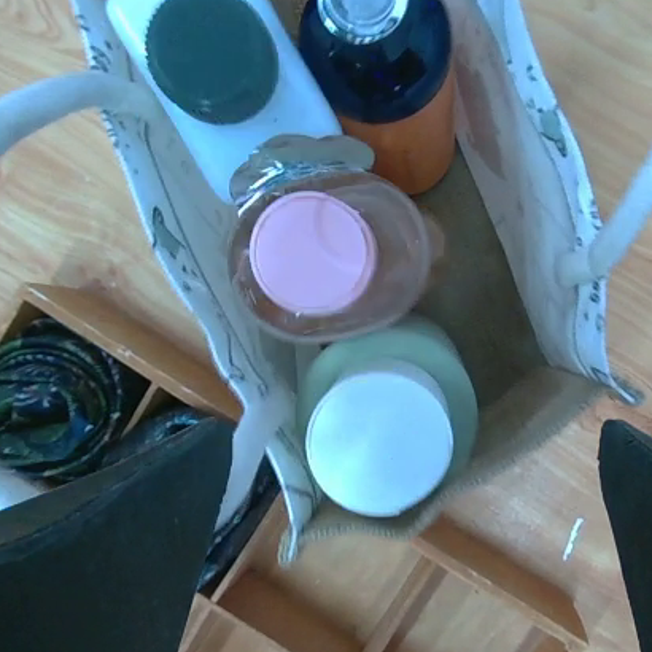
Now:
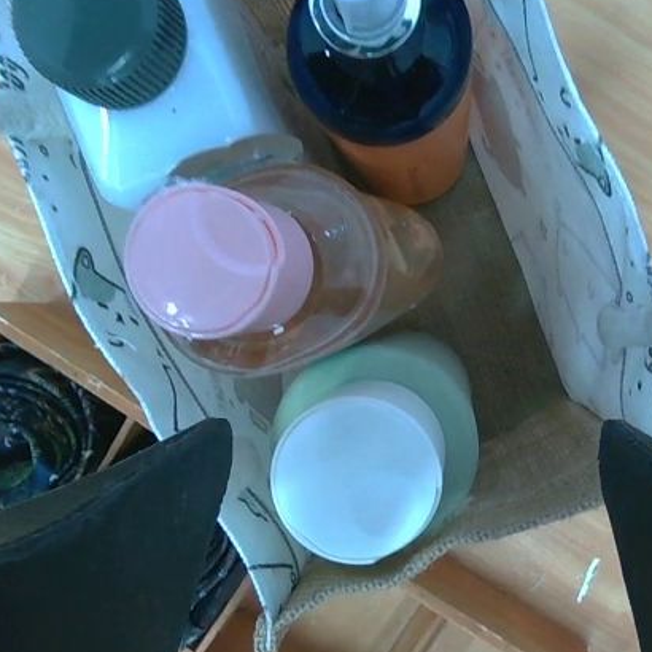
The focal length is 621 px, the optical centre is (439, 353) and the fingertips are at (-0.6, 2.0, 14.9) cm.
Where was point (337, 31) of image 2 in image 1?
[341, 19]
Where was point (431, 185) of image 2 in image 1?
[422, 172]
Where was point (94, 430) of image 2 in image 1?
[122, 394]
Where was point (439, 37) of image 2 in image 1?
[423, 32]
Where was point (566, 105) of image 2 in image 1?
[532, 80]
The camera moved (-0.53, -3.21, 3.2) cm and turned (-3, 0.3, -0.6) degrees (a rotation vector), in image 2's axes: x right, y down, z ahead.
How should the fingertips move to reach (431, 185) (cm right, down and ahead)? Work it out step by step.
Same point in image 1: (422, 172)
Lens distortion: small
With the camera's turn undone = (422, 172) rotated by (3, -0.3, 0.6) degrees = (421, 136)
Disparity in y = 136 - 185 = -49 px
Pixels from centre = 136 - 353 = -217 px
Depth = (focal length * move down - pixels from centre * move ahead) / disparity = (621 * (-3.21) - (-217) * 3.2) / (-49) = (-1993.41 - (-694.4)) / (-49) = -1299.01 / (-49) = 26.5 cm
Right of the camera = (x - centre x) * depth / focal length = (431 - 439) * 26.5 / 621 = -0.3 cm
Down from the camera = (y - centre y) * depth / focal length = (185 - 353) * 26.5 / 621 = -7.2 cm
Offset = (right, down, depth) - fingertips = (-0.3, -7.2, 26.5) - (-0.6, 2.0, 14.9) = (0.3, -9.2, 11.6) cm
Between the fingers? no
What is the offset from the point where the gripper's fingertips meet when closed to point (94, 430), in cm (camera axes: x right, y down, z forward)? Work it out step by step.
Same point in image 1: (122, 394)
Lens distortion: small
With the camera's turn undone = (122, 394) rotated by (3, -0.3, 0.6) degrees = (118, 358)
Disparity in y = 358 - 430 = -72 px
Pixels from centre = 358 - 353 = 5 px
Depth = (focal length * move down - pixels from centre * move ahead) / disparity = (621 * (-3.21) - 5 * 3.2) / (-72) = (-1993.41 - 16) / (-72) = -2009.41 / (-72) = 27.9 cm
Right of the camera ≈ -15.7 cm
Down from the camera ≈ 3.5 cm
Offset = (right, down, depth) - fingertips = (-15.7, 3.5, 27.9) - (-0.6, 2.0, 14.9) = (-15.1, 1.5, 13.0) cm
Between the fingers? no
